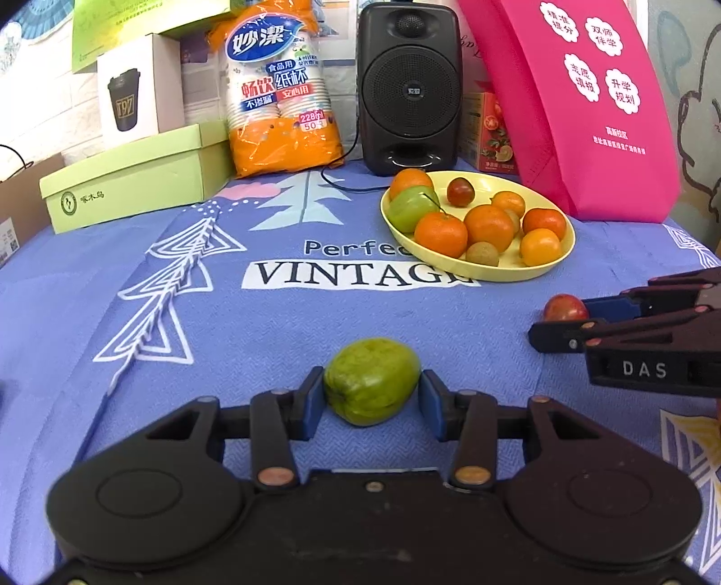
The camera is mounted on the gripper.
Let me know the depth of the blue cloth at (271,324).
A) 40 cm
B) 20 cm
B
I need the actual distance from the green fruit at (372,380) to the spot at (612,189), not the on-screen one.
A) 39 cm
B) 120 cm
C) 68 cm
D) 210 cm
A
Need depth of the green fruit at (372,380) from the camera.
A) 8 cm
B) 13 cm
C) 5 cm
B
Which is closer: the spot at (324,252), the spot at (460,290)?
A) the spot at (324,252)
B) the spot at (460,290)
B
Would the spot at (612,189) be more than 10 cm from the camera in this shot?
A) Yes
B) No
A
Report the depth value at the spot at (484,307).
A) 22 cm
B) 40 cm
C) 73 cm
A
